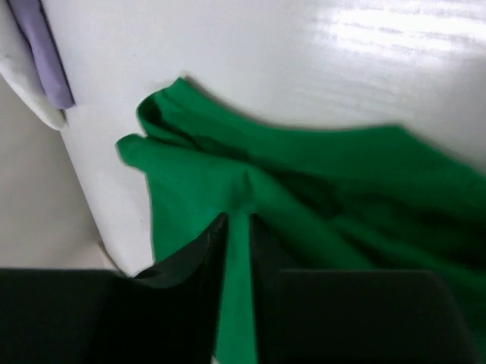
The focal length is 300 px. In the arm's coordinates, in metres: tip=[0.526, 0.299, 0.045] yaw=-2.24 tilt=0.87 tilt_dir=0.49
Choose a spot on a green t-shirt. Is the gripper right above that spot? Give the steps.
Green t-shirt: pixel (319, 205)
Spot straight below the gripper: (245, 213)
Offset right in the picture ≈ 0.034 m
Offset up in the picture ≈ 0.018 m
Picture right, in the arm's axes = (cos(yaw), sin(yaw)) = (cos(-2.24), sin(-2.24)) = (-0.620, -0.784)
Picture up, in the arm's axes = (-sin(yaw), cos(yaw)) = (0.784, -0.620)
Move = offset right × picture right + offset up × picture up = 0.034 × (-0.620, -0.784) + 0.018 × (0.784, -0.620) = (-0.007, -0.038) m
Goal = tip + move = (0.526, 0.299) + (-0.007, -0.038) = (0.519, 0.261) m
Distance to move = √((-0.007)² + (-0.038)²) = 0.039 m
Lined up (within 0.02 m)? 0.039 ≥ 0.02, so no
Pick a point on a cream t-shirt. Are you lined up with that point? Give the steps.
Cream t-shirt: pixel (23, 76)
Spot straight below the gripper: (245, 213)
Offset right in the picture ≈ -0.398 m
Offset up in the picture ≈ 0.008 m
Picture right, in the arm's axes = (cos(yaw), sin(yaw)) = (cos(-2.24), sin(-2.24)) = (-0.620, -0.784)
Picture up, in the arm's axes = (-sin(yaw), cos(yaw)) = (0.784, -0.620)
Move = offset right × picture right + offset up × picture up = -0.398 × (-0.620, -0.784) + 0.008 × (0.784, -0.620) = (0.253, 0.307) m
Goal = tip + move = (0.526, 0.299) + (0.253, 0.307) = (0.779, 0.606) m
Distance to move = √(0.253² + 0.307²) = 0.398 m
Lined up (within 0.02 m)? 0.398 ≥ 0.02, so no
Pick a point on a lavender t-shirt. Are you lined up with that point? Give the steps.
Lavender t-shirt: pixel (47, 61)
Spot straight below the gripper: (245, 213)
Offset right in the picture ≈ -0.355 m
Offset up in the picture ≈ 0.029 m
Picture right, in the arm's axes = (cos(yaw), sin(yaw)) = (cos(-2.24), sin(-2.24)) = (-0.620, -0.784)
Picture up, in the arm's axes = (-sin(yaw), cos(yaw)) = (0.784, -0.620)
Move = offset right × picture right + offset up × picture up = -0.355 × (-0.620, -0.784) + 0.029 × (0.784, -0.620) = (0.243, 0.260) m
Goal = tip + move = (0.526, 0.299) + (0.243, 0.260) = (0.769, 0.559) m
Distance to move = √(0.243² + 0.260²) = 0.356 m
Lined up (within 0.02 m)? 0.356 ≥ 0.02, so no
